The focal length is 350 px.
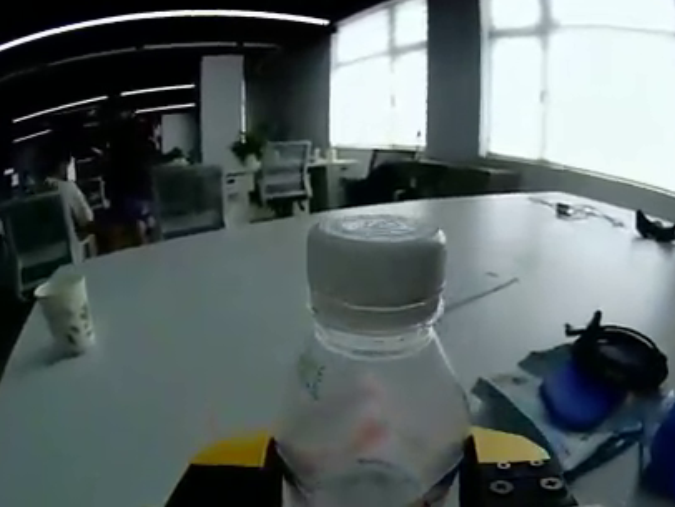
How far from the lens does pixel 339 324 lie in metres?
0.076

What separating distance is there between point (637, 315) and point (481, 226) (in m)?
0.489

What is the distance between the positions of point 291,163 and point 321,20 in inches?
88.65

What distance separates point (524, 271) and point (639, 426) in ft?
1.237

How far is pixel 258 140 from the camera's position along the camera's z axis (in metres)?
3.338

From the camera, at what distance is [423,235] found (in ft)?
0.244

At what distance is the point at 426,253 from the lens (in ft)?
0.236

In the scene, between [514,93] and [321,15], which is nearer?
[514,93]

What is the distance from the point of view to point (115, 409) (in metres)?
0.241

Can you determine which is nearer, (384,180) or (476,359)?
(476,359)

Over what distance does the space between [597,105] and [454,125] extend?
4.288ft

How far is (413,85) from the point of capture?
3.229 metres

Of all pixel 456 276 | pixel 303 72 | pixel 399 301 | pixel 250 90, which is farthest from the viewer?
pixel 250 90

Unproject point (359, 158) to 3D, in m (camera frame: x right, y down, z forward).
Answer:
(0.244, -1.069, 3.869)

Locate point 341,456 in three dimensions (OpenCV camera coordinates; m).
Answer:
(0.000, 0.047, 0.073)

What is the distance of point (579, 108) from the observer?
1924 millimetres

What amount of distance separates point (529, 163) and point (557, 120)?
0.420 meters

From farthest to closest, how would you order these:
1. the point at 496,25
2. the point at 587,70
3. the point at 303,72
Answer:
the point at 303,72, the point at 496,25, the point at 587,70

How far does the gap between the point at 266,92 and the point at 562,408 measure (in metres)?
6.298

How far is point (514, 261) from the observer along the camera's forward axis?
0.581m

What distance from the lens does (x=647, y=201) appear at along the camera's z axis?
1.587m

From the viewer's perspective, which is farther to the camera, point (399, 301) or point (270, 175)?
point (270, 175)

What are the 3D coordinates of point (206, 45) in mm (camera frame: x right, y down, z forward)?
(-1967, -3120, 4327)
